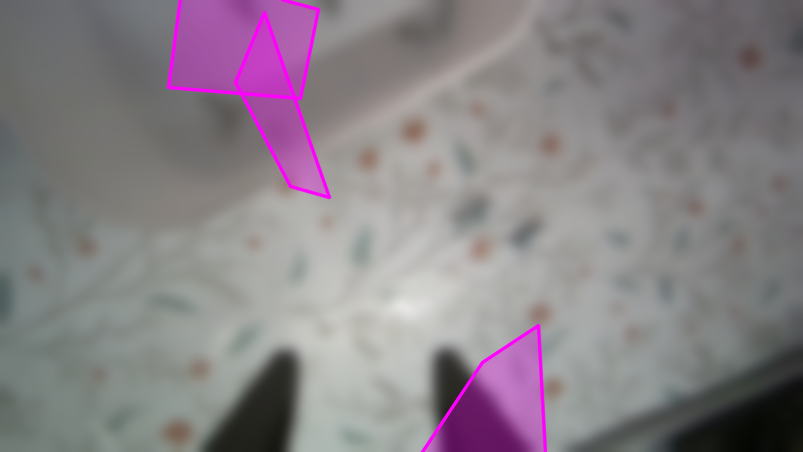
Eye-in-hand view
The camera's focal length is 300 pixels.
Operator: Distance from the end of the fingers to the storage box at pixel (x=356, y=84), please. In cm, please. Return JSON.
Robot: {"result_cm": 15.6}
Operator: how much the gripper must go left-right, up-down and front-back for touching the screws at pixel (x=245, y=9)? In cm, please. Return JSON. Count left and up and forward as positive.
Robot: {"left_cm": 7.6, "up_cm": 10.1, "forward_cm": 14.5}
